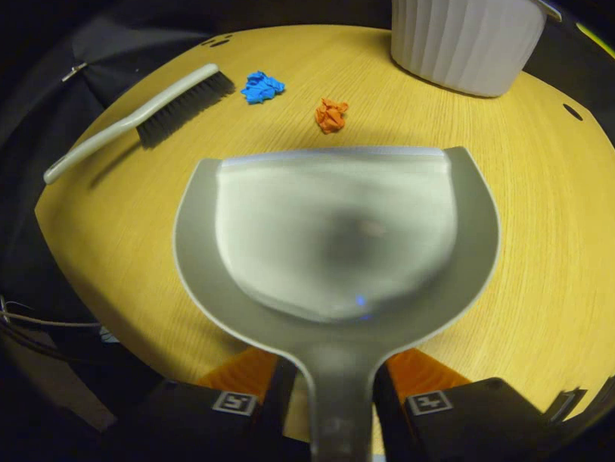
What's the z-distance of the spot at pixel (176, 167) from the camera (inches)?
8.4in.
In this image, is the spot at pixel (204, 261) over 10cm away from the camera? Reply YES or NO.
YES.
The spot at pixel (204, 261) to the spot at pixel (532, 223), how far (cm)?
26.0cm.
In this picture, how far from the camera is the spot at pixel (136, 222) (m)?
0.196m.
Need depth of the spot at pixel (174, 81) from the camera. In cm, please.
32.6cm.
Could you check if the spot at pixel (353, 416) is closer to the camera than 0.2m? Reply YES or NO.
YES.
